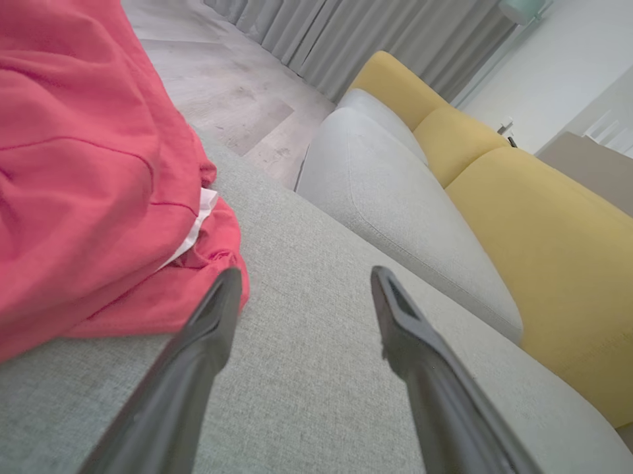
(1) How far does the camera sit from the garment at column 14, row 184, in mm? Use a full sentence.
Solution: The estimated depth of the garment at column 14, row 184 from the camera is 114mm.
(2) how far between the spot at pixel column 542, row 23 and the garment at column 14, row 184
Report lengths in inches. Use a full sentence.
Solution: Between the spot at pixel column 542, row 23 and the garment at column 14, row 184, the distance is 143.4in.
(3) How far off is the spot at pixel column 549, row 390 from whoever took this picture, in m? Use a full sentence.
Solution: The distance from the camera to the spot at pixel column 549, row 390 is 0.432m.
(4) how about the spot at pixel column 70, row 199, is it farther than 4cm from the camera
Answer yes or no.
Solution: yes
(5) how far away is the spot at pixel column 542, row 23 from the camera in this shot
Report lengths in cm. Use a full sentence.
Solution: From the viewpoint of this photo, the spot at pixel column 542, row 23 is 266.3cm away.
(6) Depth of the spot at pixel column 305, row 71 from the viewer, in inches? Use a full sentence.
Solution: The spot at pixel column 305, row 71 has a depth from the camera of 133.6in.
